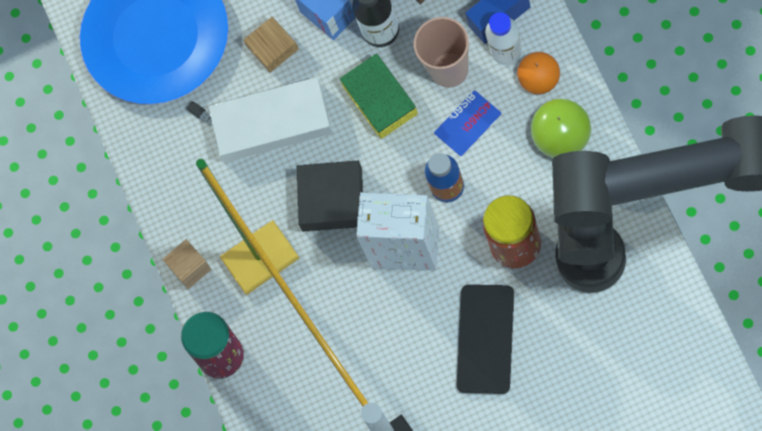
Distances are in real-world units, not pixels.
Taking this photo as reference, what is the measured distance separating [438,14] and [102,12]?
0.49 metres

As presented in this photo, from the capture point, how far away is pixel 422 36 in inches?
145.97

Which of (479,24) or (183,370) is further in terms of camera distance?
(183,370)

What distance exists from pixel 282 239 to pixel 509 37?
1.384 feet

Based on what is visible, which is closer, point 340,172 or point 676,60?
point 340,172

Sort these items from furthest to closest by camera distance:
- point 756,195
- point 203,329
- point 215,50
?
point 756,195, point 215,50, point 203,329

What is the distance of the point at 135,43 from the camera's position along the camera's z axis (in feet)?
12.65

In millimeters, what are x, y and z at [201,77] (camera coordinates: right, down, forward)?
(-256, -197, 3814)

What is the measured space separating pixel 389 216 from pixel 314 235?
7.88 inches

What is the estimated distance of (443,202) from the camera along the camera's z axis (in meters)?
3.73

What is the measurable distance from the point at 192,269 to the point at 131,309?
3.437 ft

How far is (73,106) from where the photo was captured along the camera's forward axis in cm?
485.7

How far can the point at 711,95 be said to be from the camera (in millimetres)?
4705

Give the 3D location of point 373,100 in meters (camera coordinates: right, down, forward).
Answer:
(-0.011, -0.162, 3.751)

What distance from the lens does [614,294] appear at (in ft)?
12.00

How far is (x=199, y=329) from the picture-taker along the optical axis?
3.59 meters

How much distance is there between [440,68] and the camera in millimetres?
3670
